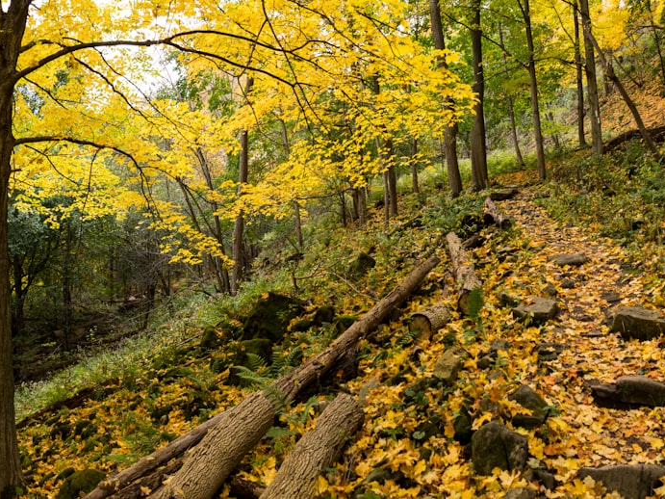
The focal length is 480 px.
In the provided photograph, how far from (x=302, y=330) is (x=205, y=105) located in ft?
52.7

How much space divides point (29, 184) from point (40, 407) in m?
5.16

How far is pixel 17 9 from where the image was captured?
4.99 metres

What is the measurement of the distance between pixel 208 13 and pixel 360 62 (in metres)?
2.12

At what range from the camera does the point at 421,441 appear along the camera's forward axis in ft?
13.6

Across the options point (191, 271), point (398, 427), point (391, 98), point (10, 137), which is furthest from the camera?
point (191, 271)

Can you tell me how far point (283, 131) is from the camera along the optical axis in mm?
18208

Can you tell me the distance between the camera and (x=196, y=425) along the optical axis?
5.94 meters

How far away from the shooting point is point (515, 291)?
21.7ft

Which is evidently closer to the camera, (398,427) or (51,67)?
(398,427)

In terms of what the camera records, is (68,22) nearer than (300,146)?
Yes

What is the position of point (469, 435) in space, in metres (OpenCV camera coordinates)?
(1.12, 1.53, 3.93)

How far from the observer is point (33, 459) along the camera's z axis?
21.8 ft

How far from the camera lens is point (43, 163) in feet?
21.2

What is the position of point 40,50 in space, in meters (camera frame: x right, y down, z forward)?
(-3.66, -2.50, 5.94)

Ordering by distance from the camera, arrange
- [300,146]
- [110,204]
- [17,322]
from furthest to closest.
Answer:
[17,322]
[300,146]
[110,204]

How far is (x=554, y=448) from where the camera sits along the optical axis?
3527mm

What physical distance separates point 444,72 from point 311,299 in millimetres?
4853

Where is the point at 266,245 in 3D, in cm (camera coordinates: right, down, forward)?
(-328, -22, 2352)

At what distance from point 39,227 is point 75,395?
44.8 feet

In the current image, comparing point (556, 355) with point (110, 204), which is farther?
point (110, 204)

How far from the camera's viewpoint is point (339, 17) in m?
5.04

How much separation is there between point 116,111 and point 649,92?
21.8 metres
